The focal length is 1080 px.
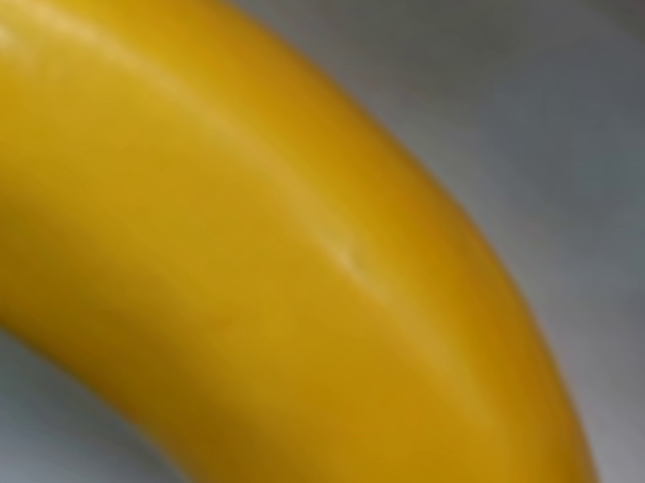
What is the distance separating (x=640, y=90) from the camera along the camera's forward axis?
150 mm

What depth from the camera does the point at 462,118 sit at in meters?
0.148

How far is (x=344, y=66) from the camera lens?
0.145 meters

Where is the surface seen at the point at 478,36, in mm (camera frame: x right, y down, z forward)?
(21, -28, 146)

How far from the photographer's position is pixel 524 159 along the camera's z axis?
0.150m

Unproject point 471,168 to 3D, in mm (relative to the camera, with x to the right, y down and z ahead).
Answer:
(21, -10, 150)

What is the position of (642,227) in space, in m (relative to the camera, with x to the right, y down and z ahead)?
(0.045, -0.002, 0.154)

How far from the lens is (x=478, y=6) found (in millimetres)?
145

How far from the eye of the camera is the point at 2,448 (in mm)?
152

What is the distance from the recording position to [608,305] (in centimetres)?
15.6

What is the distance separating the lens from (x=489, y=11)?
0.476ft

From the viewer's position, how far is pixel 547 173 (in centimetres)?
15.1
